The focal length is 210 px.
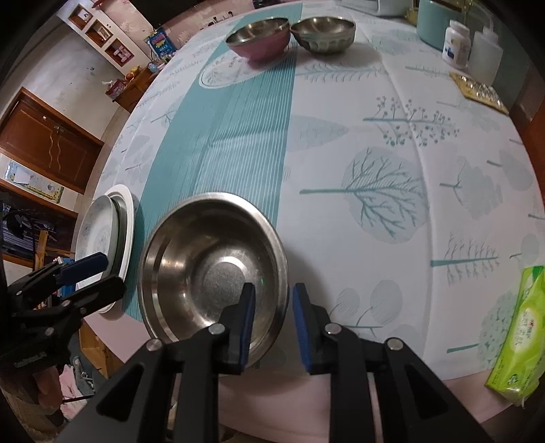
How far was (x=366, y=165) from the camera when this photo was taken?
181mm

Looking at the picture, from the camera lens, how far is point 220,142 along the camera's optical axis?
245mm

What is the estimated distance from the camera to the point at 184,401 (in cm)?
4.2

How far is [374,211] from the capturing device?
0.553ft

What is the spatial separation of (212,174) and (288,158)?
0.093 meters

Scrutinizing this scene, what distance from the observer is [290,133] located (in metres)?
0.217

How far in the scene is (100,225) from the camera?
28.0 centimetres

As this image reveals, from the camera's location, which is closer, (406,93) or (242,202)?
(242,202)

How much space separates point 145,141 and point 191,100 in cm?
12.0

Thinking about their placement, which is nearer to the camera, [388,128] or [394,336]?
[394,336]

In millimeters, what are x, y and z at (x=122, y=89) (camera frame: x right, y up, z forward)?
(-1670, 1605, 1413)

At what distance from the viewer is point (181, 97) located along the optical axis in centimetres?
32.7

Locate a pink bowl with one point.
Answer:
(260,37)

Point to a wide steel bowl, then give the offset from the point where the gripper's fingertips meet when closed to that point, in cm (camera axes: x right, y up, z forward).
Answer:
(211,269), offset (-6.3, 0.2, 7.1)

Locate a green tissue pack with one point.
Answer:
[517,337]

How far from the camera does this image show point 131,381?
0.049 meters

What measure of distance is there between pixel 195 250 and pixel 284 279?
11.0 cm

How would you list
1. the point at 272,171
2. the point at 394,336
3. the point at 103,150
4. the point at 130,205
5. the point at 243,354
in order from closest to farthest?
1. the point at 243,354
2. the point at 394,336
3. the point at 272,171
4. the point at 130,205
5. the point at 103,150

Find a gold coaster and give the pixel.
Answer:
(479,90)

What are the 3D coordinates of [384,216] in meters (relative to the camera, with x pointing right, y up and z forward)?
(0.097, 0.016, 0.165)

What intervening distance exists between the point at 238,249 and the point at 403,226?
151 millimetres

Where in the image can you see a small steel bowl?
(324,32)
